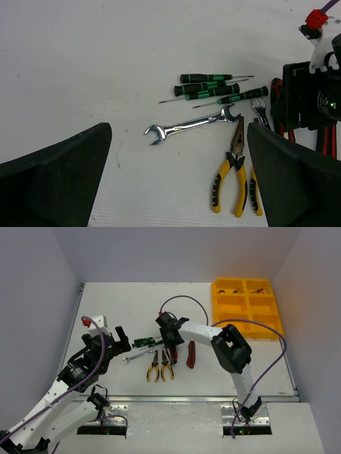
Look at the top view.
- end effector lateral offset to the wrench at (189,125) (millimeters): 9 right
